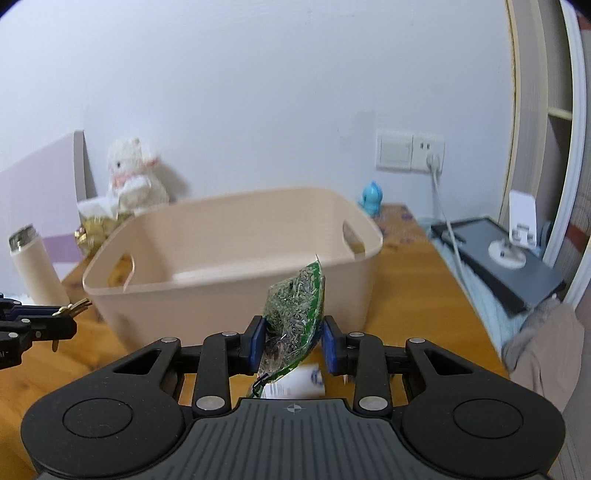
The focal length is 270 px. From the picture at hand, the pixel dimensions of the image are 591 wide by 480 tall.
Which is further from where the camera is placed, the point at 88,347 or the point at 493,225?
the point at 493,225

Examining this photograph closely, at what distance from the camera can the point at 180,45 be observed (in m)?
0.43

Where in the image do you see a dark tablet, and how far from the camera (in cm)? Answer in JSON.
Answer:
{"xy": [482, 243], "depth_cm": 49.2}

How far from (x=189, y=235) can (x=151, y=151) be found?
0.28 metres

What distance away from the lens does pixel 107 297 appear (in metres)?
0.19

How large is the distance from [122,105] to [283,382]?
69.5cm

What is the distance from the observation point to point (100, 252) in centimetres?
24.5

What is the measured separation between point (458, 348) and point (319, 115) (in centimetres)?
49.6

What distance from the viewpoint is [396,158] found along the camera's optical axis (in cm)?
55.3

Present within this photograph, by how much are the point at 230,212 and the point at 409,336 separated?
0.902ft

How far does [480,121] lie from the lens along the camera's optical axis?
0.48m

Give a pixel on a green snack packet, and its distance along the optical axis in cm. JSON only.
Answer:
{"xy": [296, 314], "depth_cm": 12.7}

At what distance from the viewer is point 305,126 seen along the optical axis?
0.54 metres

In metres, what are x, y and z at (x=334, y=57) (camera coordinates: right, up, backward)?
(0.084, 0.411, -0.448)

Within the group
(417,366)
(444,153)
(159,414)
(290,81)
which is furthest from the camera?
(444,153)

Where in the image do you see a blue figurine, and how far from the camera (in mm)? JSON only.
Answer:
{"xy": [371, 199], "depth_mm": 534}

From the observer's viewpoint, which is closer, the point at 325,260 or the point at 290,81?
the point at 325,260

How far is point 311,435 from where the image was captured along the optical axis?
1.88 inches

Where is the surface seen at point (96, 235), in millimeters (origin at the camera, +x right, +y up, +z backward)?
(-402, 49, -460)

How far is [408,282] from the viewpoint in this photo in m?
0.36
